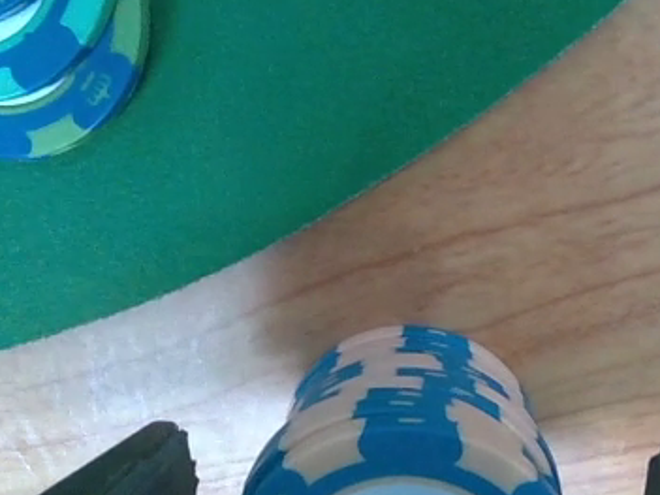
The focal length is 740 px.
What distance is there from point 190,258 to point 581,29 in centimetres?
6.5

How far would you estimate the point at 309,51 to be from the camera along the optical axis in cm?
10.0

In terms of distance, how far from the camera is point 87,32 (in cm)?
9.4

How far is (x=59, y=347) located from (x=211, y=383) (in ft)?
0.082

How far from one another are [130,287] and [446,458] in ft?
0.190

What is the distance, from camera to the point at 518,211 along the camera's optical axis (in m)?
0.104

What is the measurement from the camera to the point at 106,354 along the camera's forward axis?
12.2cm

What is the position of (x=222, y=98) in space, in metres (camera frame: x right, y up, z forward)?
(-0.015, 0.021, 0.104)

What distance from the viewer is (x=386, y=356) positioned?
0.336 ft

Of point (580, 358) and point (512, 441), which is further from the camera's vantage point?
point (580, 358)

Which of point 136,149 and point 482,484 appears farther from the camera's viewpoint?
point 136,149

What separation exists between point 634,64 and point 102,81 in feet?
0.233

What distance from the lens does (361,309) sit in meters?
0.113

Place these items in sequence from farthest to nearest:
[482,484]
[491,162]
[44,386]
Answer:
[44,386] > [491,162] > [482,484]

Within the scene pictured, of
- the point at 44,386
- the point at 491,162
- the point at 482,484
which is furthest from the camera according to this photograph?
the point at 44,386

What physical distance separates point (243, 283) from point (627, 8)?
0.223 feet

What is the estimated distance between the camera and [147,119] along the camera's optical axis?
10.7 cm

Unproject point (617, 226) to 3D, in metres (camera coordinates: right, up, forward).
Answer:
(0.042, 0.003, 0.102)

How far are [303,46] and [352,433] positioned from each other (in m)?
0.051

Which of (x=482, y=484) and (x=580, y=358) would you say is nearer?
(x=482, y=484)

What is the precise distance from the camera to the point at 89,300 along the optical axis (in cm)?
11.8

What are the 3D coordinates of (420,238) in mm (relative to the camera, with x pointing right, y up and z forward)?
(13, 1, 108)

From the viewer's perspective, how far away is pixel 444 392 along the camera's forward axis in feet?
0.295
